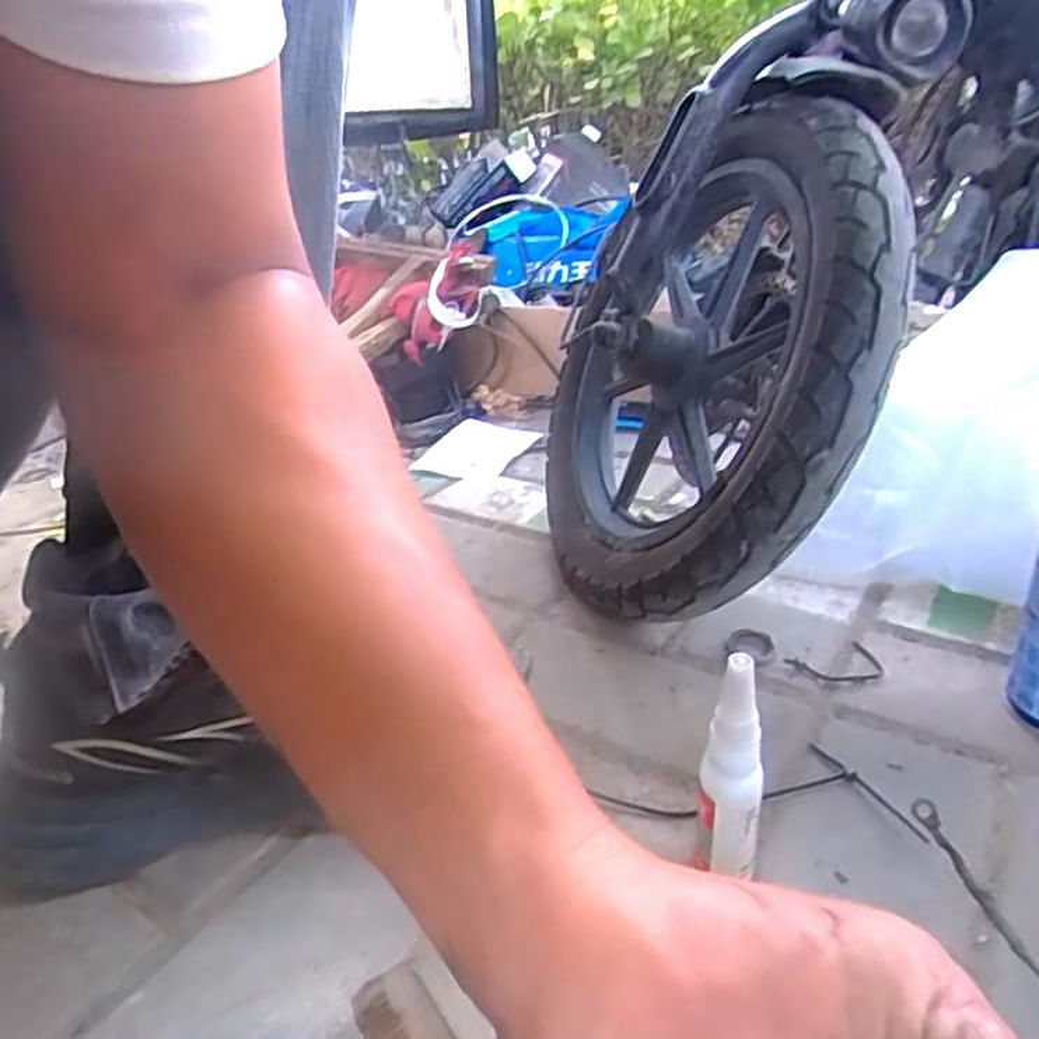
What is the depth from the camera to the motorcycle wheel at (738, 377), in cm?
54.4
